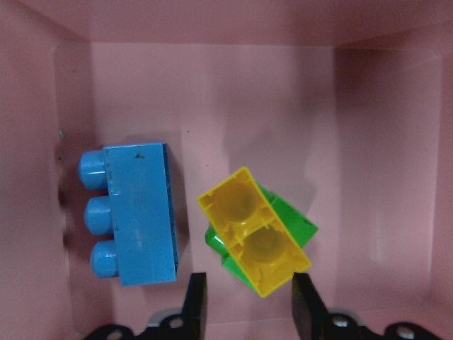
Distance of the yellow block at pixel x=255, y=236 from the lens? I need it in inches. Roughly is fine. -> The yellow block at pixel x=255, y=236 sits about 8 inches away.
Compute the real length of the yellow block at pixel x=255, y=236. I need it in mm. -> Approximately 68 millimetres.
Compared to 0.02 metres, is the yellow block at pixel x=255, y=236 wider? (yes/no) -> yes
